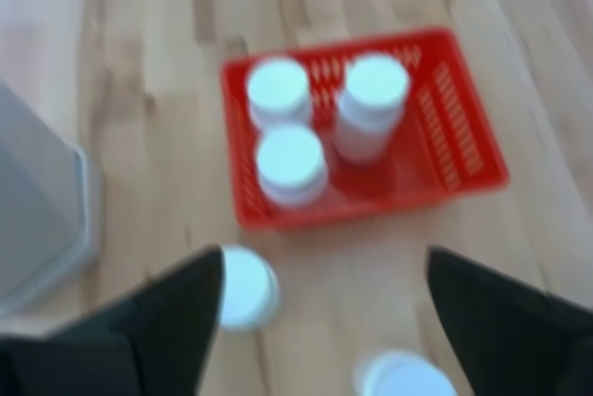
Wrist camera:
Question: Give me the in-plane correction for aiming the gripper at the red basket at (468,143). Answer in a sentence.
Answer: To line the gripper up with the red basket at (468,143), it should move 10.0 cm to the right and 1.3 cm up.

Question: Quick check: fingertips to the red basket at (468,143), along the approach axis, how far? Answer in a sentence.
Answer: Depth-wise, along the approach, the red basket at (468,143) lies in front of the fingers by 12.9 cm.

